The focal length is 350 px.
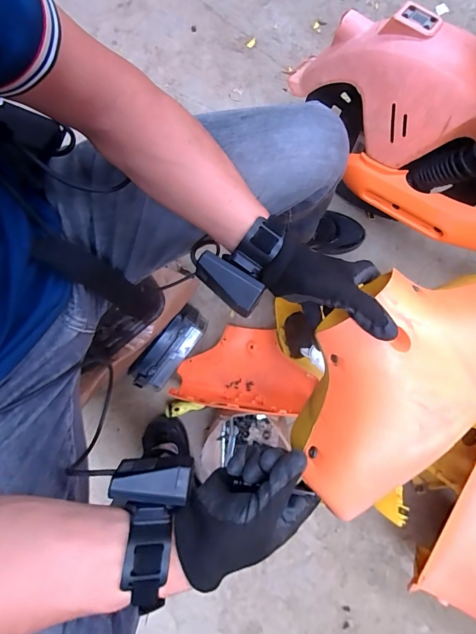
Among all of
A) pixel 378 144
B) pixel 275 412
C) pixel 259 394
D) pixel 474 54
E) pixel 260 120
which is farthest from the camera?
pixel 259 394

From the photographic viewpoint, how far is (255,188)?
0.337 meters

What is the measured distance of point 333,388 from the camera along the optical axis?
14.53 inches

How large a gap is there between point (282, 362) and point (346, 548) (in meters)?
0.419

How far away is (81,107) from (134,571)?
0.373 metres

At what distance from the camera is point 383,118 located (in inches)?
18.15

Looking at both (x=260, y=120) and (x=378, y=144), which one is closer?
(x=260, y=120)

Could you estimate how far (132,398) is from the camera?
856 mm

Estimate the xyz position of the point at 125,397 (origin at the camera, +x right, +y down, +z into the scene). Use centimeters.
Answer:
(-23.5, 15.1, 85.6)

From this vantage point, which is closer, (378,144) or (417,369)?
(417,369)

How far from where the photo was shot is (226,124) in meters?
0.327

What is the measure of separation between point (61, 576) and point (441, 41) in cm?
69.3

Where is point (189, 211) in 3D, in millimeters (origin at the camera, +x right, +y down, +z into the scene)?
(-44, -106, 324)

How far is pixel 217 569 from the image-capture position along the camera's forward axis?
35.2 centimetres

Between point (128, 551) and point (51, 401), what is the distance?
17.2cm

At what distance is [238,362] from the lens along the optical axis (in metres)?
0.818

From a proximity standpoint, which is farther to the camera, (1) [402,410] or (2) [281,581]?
(2) [281,581]

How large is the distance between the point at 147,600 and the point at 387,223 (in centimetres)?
75.5

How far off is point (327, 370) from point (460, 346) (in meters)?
0.132

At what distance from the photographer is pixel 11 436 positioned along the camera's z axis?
40.3 cm

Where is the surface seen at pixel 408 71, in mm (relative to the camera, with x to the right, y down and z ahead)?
(242, -348, 399)

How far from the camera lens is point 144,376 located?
0.793 metres

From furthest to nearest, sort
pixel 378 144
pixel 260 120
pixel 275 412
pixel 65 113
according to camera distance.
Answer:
pixel 275 412, pixel 378 144, pixel 260 120, pixel 65 113
